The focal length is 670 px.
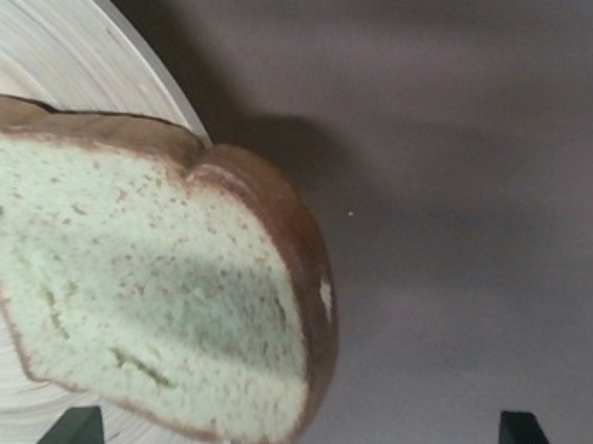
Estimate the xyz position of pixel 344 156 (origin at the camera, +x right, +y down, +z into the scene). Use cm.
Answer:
(1.7, -2.4, 24.0)

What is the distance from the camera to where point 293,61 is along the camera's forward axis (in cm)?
22.8

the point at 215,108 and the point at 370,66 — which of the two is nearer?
the point at 370,66

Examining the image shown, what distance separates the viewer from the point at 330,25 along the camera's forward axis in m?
0.22

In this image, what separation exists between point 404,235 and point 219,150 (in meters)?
0.09

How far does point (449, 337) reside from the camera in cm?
26.6

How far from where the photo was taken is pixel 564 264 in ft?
0.78

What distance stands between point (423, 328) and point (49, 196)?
0.15 m

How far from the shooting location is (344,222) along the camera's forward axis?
25.2cm

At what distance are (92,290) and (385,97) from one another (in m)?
0.12

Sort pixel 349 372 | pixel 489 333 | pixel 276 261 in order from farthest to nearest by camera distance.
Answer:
pixel 349 372
pixel 489 333
pixel 276 261

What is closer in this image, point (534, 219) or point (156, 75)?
point (156, 75)

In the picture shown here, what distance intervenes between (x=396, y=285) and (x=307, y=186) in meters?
0.05

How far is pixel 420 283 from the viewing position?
257 mm

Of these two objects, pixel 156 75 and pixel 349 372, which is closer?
pixel 156 75

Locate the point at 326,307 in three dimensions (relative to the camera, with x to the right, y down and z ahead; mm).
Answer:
(9, 24, 194)

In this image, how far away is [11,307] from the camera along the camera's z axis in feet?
0.87

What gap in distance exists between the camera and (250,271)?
0.628ft

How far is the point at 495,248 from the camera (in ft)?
0.80

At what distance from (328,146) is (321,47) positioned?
1.40 inches

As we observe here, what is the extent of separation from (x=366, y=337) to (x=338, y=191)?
66 millimetres

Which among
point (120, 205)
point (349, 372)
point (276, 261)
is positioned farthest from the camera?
point (349, 372)

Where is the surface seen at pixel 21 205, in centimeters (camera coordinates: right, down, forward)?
(-9.2, -0.6, 23.3)
